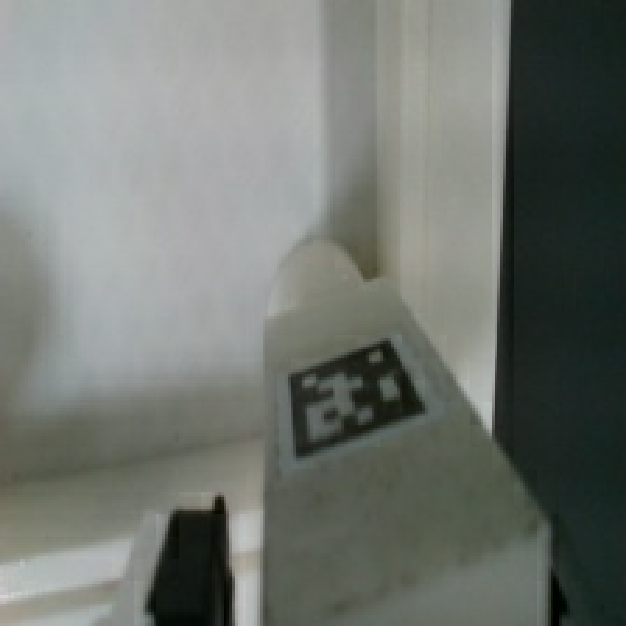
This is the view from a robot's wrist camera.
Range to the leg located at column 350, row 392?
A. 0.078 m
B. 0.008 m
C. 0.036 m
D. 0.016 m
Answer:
A. 0.078 m
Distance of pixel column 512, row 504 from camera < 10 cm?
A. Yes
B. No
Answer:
A. Yes
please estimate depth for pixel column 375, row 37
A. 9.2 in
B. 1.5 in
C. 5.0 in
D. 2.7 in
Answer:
C. 5.0 in
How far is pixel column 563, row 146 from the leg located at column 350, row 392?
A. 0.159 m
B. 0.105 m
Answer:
B. 0.105 m
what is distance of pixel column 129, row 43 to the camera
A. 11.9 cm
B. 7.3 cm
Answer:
A. 11.9 cm
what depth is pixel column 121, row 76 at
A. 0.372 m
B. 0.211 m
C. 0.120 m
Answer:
C. 0.120 m
